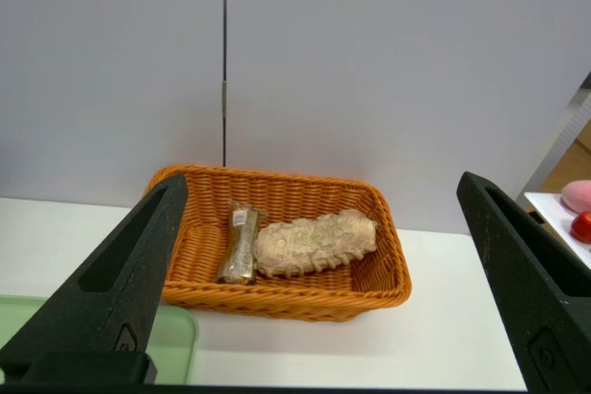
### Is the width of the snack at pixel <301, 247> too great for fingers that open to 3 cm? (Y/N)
Y.

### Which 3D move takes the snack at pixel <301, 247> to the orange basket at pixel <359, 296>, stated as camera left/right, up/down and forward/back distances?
Right by 5.4 cm / down by 3.7 cm / back by 8.0 cm.

